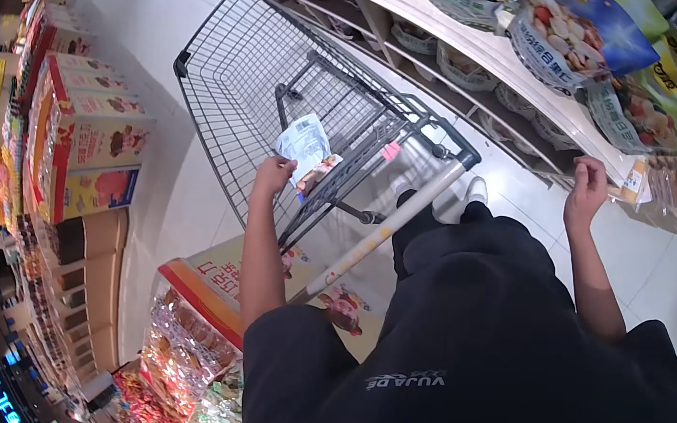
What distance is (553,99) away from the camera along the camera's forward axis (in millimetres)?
477

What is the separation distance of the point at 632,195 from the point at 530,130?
16.32 inches

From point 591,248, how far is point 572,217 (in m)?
0.063

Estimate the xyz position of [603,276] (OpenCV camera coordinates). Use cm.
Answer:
(40.7, 11.7, 31.5)

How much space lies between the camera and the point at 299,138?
0.946m

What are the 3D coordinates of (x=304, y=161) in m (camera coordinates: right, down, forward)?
(-0.111, -0.158, 0.939)

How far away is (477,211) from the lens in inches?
46.16

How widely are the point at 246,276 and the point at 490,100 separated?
2.815 ft

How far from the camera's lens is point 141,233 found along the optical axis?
1959 mm

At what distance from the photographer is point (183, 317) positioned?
2.866ft

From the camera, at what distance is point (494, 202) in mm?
1248

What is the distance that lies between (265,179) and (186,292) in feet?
1.803

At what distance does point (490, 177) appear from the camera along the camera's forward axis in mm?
1229

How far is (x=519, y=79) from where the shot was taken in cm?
49.3

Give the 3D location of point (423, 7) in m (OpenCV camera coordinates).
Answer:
(0.174, -0.447, 0.514)

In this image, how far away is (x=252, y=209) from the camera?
516 millimetres

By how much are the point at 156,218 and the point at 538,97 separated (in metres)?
2.336

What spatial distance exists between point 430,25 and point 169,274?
39.89 inches
